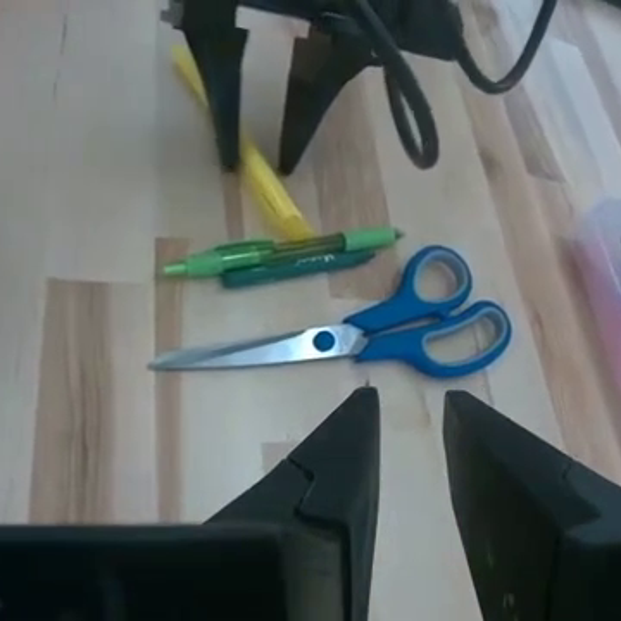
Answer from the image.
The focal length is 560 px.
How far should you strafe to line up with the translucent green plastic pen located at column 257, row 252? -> That's 6.2cm to the left.
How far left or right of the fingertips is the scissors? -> Should be 0.6cm to the left.
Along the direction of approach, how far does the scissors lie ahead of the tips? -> I'd say 17.1cm.
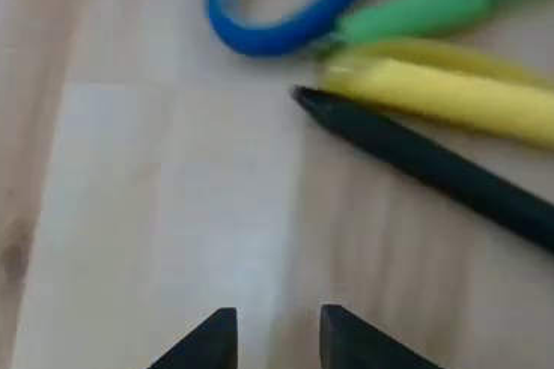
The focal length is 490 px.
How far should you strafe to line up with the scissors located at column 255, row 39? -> That's 0.5cm to the left.
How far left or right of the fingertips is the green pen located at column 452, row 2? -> Should be 4.2cm to the right.
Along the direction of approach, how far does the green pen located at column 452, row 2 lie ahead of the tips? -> I'd say 3.4cm.
